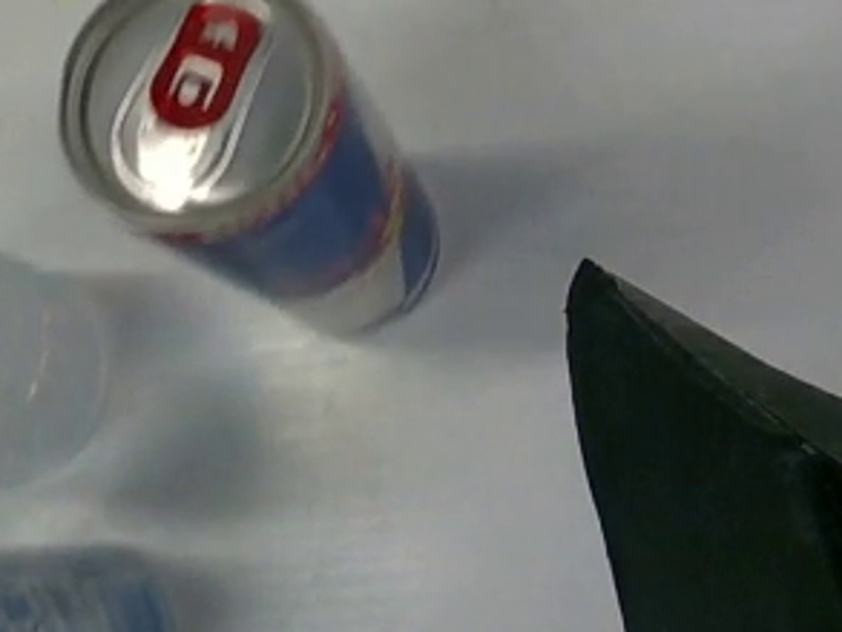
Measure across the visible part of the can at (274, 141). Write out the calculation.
Real size ≈ 4.7 cm
Edge pixels: (132, 228), (361, 89)
Apparent size = √((361 − 132)² + (228 − 89)²) = 268 px
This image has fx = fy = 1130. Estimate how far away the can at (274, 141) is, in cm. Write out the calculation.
Depth = focal length × real size ÷ apparent size = 1130 × 4.7 ÷ 268 = 19.8 cm
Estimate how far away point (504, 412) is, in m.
0.30
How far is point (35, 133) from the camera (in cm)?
36.3
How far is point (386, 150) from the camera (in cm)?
24.0
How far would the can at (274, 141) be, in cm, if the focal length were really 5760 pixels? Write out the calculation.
Depth = focal length × real size ÷ apparent size = 5760 × 4.7 ÷ 268 = 101.0 cm
